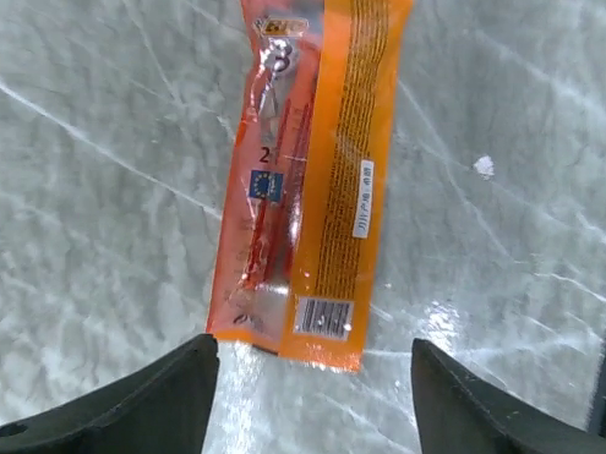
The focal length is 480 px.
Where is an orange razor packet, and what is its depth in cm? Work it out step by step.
Location: (298, 252)
Edges: (232, 162), (383, 183)
Size in pixels = √((383 - 232)² + (183 - 162)²) = 152 px
Physical size ≈ 6.6 cm
Depth = focal length × physical size / size in pixels = 480 × 6.6 / 152 = 20.8 cm
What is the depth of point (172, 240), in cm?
22.0
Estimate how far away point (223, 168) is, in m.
0.22
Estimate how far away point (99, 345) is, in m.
0.23
